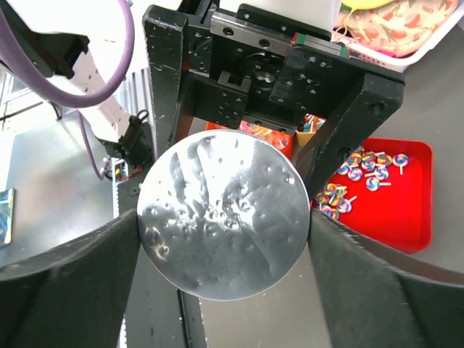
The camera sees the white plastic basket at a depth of 50.5 cm.
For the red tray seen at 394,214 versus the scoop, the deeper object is the red tray.
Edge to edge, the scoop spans 8.2 cm.
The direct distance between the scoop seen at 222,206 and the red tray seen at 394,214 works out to 46.8 cm.
